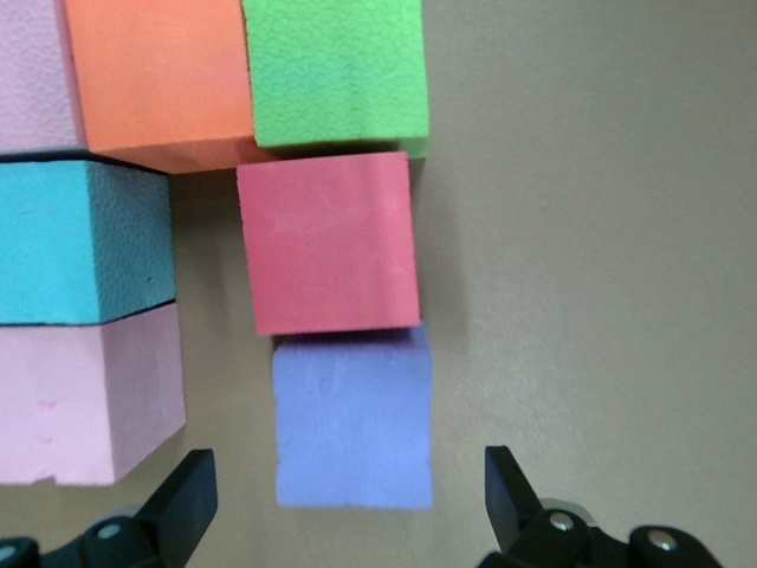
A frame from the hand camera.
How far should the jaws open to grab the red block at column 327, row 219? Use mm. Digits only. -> 56
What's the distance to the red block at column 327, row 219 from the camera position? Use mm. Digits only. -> 153
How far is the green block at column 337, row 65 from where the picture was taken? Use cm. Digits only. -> 14.7
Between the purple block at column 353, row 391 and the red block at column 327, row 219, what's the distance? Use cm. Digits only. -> 6.2
